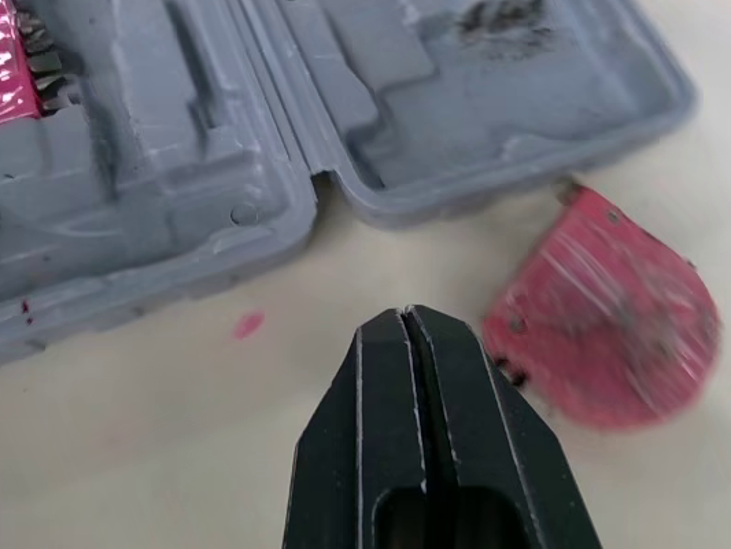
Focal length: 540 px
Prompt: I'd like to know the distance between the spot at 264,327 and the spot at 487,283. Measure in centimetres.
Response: ~7.0 centimeters

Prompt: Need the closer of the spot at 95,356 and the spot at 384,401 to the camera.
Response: The spot at 384,401 is nearer the lens.

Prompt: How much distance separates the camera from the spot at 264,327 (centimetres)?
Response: Roughly 15.6 centimeters from the viewpoint.

